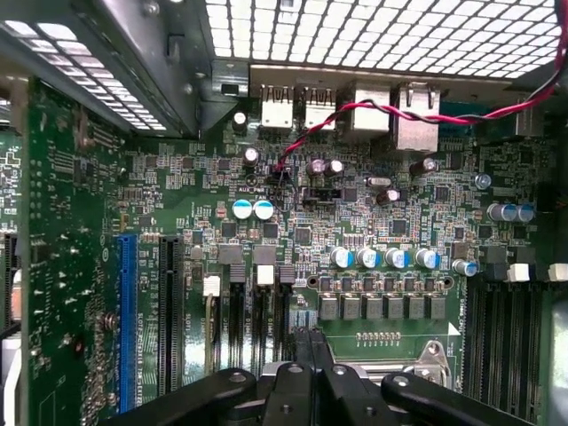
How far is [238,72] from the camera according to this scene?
0.13 meters

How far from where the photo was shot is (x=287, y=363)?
0.404 feet

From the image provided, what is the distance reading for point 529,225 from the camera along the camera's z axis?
17.4cm

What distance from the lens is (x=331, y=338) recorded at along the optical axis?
16.4 cm

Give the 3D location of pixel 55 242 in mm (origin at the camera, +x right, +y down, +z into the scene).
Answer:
(-60, 6, 93)

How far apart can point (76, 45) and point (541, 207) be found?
0.663 feet

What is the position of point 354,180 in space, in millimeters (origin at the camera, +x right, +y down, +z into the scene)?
(34, -18, 163)

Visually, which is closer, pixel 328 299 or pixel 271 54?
pixel 271 54

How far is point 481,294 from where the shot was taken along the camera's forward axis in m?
0.17

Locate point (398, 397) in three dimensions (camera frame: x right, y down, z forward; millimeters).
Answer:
(33, 51, 100)

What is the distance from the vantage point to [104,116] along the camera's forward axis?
114 mm

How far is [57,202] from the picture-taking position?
0.09 metres

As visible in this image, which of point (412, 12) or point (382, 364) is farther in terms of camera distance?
point (382, 364)

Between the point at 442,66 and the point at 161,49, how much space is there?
3.63 inches

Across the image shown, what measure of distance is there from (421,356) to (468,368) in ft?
0.09

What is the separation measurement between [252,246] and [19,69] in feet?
0.34

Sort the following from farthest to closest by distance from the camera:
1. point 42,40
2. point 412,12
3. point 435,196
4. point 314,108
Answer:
point 435,196
point 314,108
point 412,12
point 42,40

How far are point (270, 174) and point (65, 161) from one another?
3.12 inches

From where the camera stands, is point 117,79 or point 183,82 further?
point 183,82

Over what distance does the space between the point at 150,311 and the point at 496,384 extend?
169 millimetres

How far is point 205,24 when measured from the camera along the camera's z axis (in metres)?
0.10

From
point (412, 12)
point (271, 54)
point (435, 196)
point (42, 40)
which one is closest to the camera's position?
point (42, 40)

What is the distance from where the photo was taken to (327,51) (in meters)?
0.11
